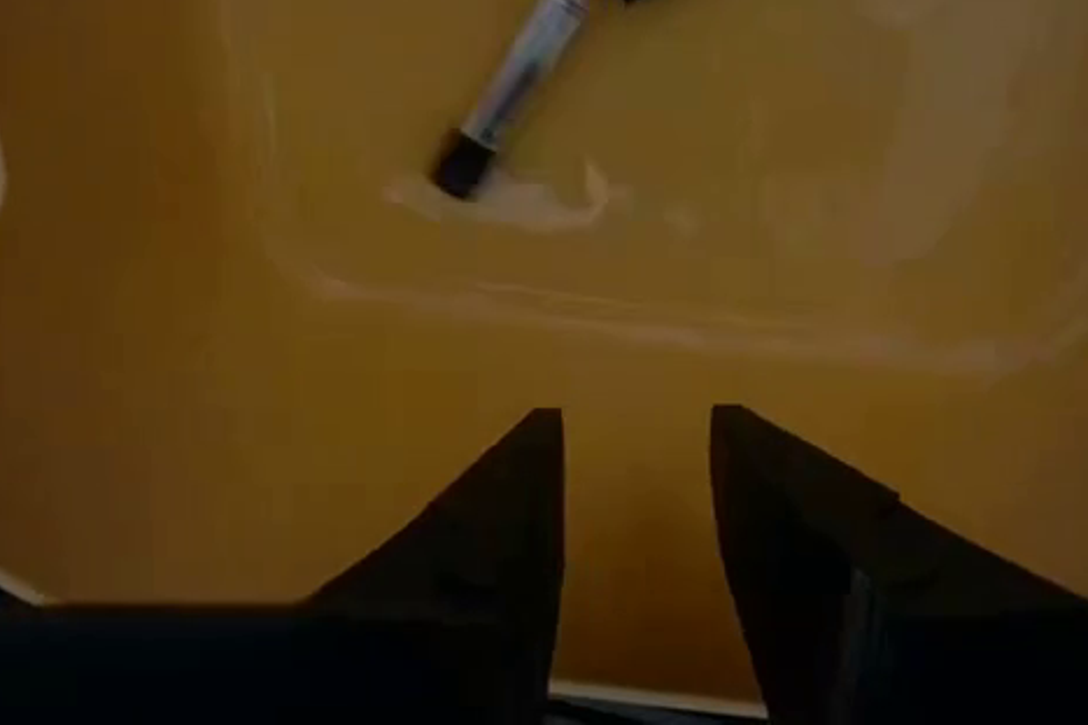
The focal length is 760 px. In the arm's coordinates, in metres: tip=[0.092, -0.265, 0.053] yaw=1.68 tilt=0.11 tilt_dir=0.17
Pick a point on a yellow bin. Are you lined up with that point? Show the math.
Yellow bin: pixel (110, 467)
Spot straight below the gripper: (605, 293)
Error right in the picture: about -0.076 m
Error up in the picture: about -0.003 m
Picture right, in the arm's axes = (cos(yaw), sin(yaw)) = (cos(1.68), sin(1.68)) = (-0.109, 0.994)
Picture up, in the arm's axes = (-sin(yaw), cos(yaw)) = (-0.994, -0.109)
Move = error right * picture right + error up * picture up = -0.076 * (-0.109, 0.994) + (-0.003) * (-0.994, -0.109) = (0.011, -0.075) m
New position = tip + move = (0.092, -0.265) + (0.011, -0.075) = (0.103, -0.340) m
Distance to move = sqrt(0.011^2 + (-0.075)^2) = 0.076 m
Lined up (within 0.02 m)? 0.076 >= 0.02, so no
